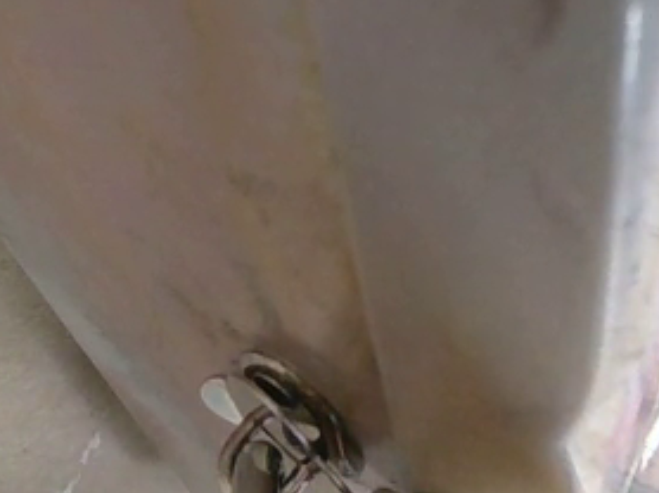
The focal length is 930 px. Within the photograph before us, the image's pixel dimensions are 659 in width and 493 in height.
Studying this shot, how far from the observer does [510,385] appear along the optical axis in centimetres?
7.7

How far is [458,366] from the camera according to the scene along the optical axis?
7.7 cm

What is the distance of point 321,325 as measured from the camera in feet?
0.271

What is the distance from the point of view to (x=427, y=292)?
0.072 m

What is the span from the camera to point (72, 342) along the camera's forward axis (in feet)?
0.536

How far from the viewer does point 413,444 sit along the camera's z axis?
90mm

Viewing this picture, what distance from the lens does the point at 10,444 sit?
0.162 m

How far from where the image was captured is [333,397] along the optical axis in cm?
9.0

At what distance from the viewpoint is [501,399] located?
3.10 inches
